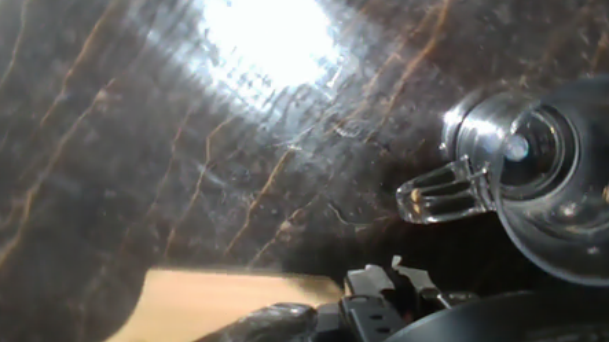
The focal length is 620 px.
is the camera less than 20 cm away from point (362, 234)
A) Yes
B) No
B)
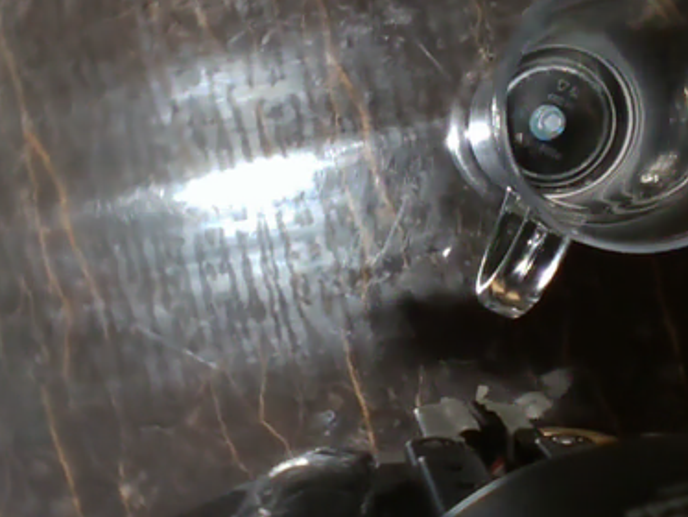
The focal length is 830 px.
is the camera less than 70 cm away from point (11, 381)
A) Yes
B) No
A)
